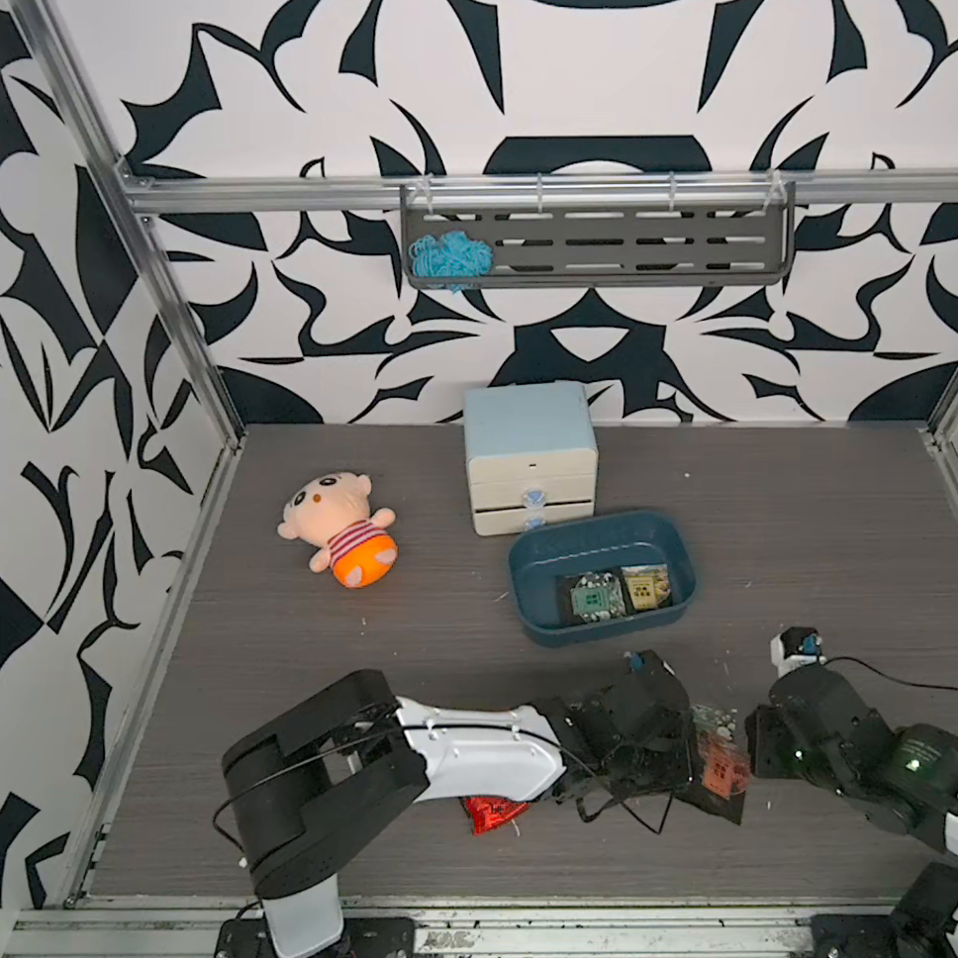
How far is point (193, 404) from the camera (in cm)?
116.7
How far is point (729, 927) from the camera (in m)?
0.783
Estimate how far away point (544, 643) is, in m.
0.957
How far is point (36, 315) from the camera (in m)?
0.809
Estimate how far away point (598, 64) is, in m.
0.842
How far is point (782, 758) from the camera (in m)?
0.728
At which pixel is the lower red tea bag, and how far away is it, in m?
(484, 813), 0.826 m
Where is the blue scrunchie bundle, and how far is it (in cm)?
(456, 252), 92.5 cm
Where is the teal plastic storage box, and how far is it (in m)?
(617, 570), 1.042 m
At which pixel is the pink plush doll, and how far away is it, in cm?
(335, 514), 102.0 cm
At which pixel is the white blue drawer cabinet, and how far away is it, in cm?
(532, 448), 98.6 cm
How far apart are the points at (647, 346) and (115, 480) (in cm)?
76.1
